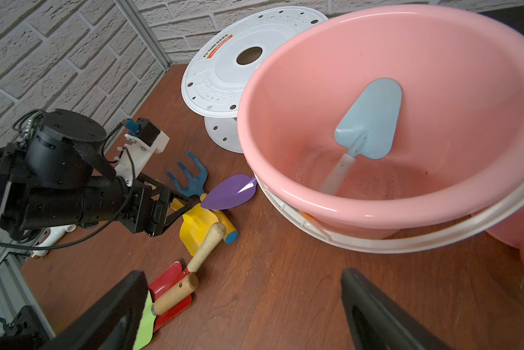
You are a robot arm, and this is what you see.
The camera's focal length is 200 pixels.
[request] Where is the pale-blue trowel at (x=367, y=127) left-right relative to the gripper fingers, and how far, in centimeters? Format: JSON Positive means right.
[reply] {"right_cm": 16}
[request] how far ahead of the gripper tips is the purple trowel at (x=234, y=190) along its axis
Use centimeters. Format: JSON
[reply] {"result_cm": 25}
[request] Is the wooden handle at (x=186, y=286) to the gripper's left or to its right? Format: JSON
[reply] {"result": "left"}
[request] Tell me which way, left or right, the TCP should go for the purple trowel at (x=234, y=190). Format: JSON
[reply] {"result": "left"}
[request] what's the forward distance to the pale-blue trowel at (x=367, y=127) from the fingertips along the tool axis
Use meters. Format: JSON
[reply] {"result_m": 0.19}
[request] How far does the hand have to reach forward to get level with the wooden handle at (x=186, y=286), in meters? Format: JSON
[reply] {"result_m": 0.12}
